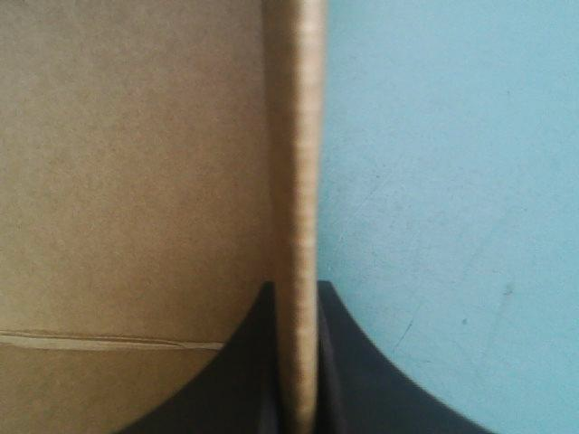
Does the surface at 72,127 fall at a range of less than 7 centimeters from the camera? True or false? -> false
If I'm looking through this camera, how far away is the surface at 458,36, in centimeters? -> Maybe 34.7 centimeters.
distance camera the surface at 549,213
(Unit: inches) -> 12.8 inches from the camera.
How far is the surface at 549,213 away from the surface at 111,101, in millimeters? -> They're about 303 millimeters apart.
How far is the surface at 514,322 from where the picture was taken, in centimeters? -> About 31.3 centimeters.
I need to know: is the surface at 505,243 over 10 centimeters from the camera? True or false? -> true
